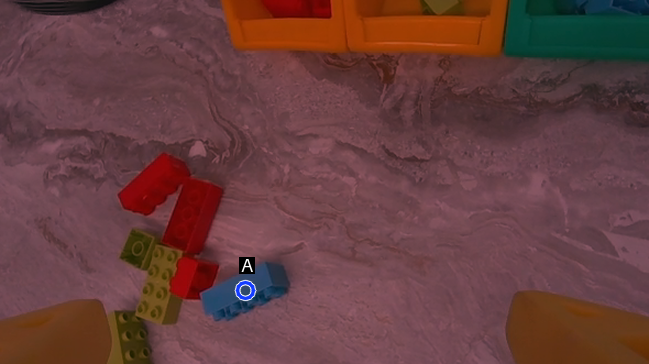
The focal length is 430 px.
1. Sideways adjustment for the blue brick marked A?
44 mm to the left
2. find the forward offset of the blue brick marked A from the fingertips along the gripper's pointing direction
183 mm
